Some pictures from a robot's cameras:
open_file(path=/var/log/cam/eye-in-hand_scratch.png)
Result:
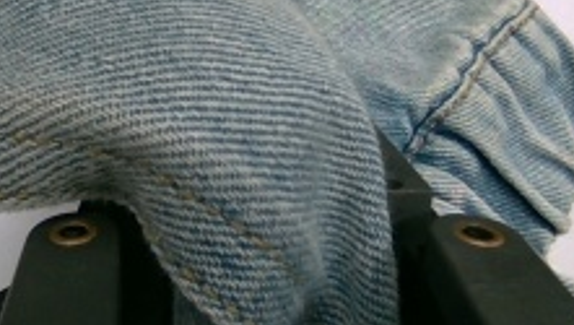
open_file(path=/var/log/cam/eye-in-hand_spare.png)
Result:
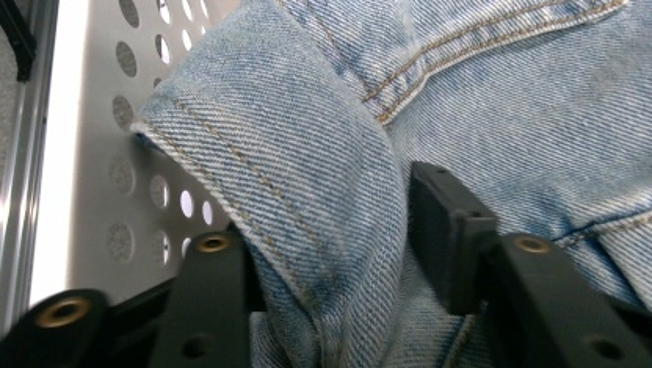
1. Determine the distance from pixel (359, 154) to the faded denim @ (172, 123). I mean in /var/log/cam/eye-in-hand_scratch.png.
2.7 cm
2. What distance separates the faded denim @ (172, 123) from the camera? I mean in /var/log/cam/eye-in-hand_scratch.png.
6.8 cm
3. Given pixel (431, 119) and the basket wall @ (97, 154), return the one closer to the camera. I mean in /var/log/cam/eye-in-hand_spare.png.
the basket wall @ (97, 154)
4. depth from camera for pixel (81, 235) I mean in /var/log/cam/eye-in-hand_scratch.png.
7.4 cm
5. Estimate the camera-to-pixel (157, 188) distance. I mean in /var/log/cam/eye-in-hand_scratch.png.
6.9 cm
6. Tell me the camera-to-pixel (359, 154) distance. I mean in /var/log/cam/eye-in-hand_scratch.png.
8.0 cm
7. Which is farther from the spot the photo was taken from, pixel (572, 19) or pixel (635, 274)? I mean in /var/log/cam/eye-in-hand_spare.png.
pixel (572, 19)
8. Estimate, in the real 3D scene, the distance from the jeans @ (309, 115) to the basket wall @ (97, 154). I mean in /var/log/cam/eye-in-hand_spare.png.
4.7 cm
